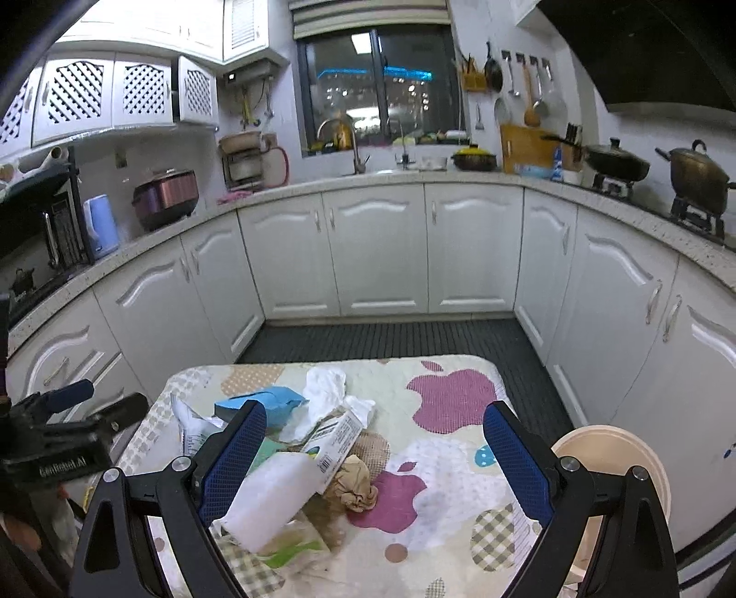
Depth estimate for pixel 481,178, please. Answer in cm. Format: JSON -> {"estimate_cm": 103.5}
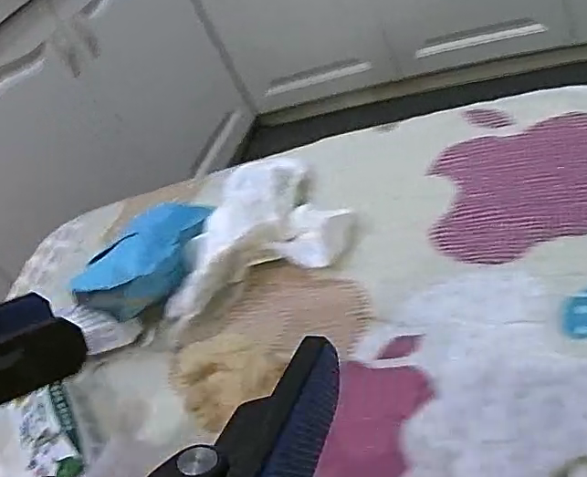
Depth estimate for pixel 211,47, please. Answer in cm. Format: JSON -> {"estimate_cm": 146.5}
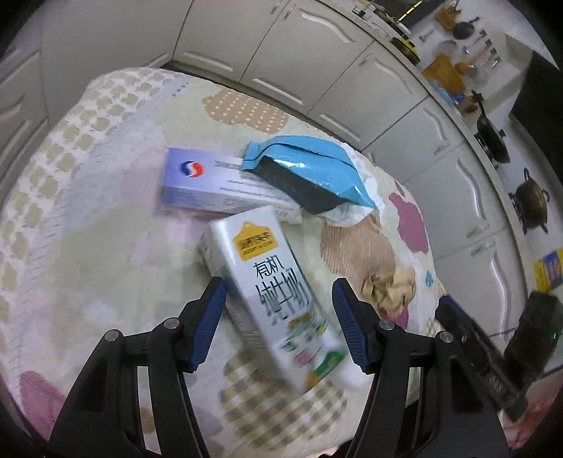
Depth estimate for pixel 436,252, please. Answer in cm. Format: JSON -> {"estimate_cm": 69.4}
